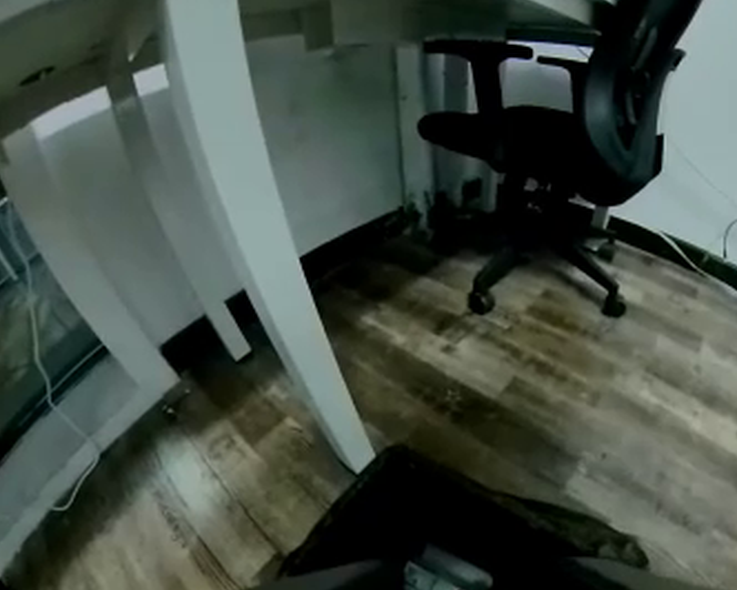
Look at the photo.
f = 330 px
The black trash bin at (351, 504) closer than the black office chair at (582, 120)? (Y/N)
Y
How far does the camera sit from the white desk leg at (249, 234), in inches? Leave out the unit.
12.6
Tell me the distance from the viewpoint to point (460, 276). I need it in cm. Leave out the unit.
107.0
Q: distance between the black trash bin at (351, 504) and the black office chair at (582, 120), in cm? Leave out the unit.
74.7
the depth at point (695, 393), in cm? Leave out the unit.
52.8
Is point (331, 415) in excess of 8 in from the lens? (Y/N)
Y
